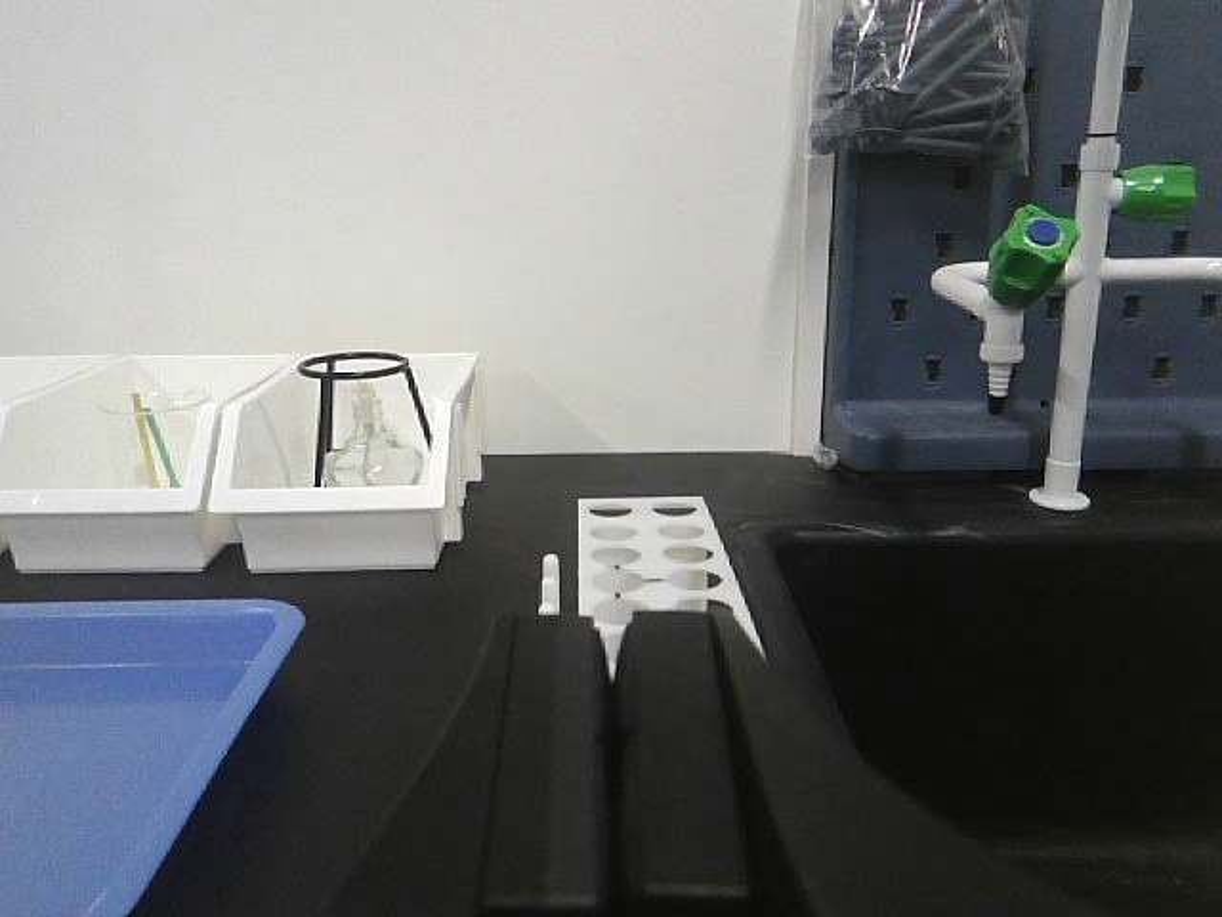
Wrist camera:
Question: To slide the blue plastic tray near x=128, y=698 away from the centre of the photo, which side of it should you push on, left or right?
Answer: right

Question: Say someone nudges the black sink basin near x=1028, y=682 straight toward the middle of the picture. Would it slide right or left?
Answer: left

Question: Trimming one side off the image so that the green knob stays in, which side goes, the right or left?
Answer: left

